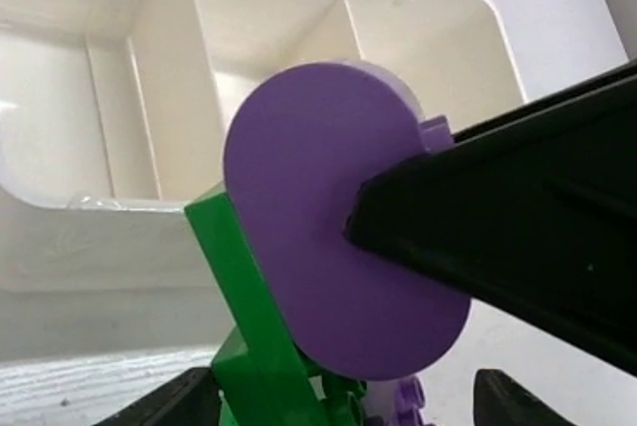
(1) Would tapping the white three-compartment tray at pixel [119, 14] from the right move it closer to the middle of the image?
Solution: no
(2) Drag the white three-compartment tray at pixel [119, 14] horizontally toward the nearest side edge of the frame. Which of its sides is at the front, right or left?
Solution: left
